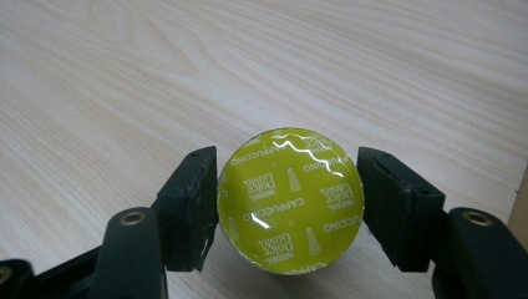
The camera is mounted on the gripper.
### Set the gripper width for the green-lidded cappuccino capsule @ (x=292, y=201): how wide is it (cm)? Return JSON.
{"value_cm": 4.4}

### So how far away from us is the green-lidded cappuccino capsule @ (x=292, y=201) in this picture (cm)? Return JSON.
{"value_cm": 8.0}

